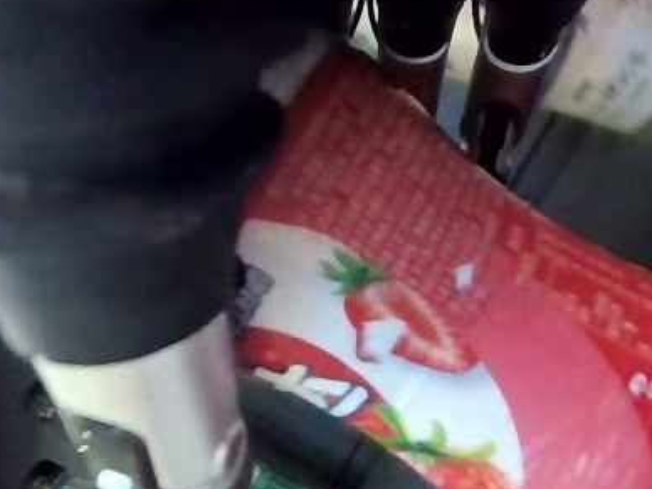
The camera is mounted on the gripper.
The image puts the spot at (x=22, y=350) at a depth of 3 inches.
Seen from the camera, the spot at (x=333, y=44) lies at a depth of 4 inches.
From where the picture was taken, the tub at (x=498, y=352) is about 3 inches away.
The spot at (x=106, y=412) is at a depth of 3 inches.
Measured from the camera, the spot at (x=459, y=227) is 4 inches away.
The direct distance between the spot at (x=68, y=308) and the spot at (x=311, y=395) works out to 2 inches.
